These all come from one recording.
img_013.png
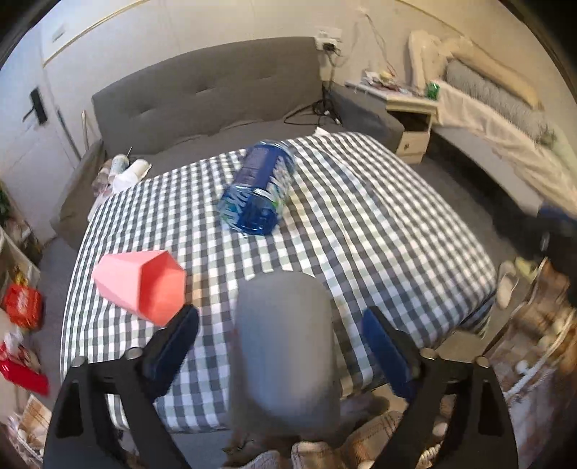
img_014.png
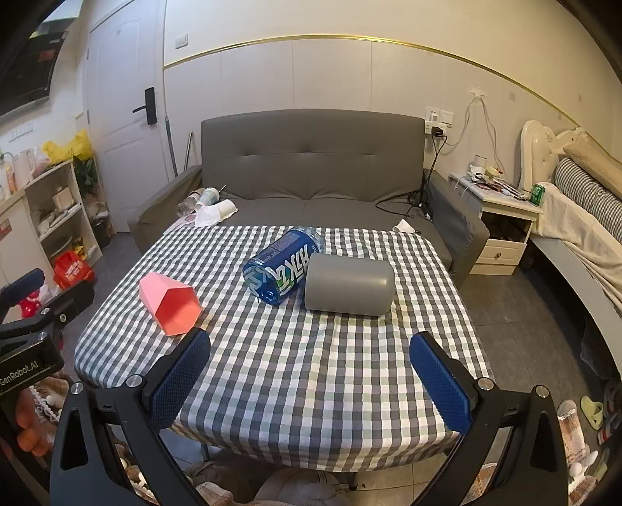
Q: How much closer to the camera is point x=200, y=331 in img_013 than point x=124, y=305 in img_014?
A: 118 mm
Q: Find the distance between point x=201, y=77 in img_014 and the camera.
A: around 939 mm
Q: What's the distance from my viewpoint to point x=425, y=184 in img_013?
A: around 292 mm
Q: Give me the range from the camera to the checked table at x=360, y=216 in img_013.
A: around 258 mm
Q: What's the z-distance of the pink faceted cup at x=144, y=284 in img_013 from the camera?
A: around 154 mm
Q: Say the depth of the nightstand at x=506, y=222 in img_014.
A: around 1117 mm
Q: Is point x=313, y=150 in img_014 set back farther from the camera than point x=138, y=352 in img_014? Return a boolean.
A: true
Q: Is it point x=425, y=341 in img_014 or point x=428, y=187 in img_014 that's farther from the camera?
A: point x=428, y=187 in img_014
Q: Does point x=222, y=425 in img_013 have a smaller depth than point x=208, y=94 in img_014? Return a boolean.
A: true
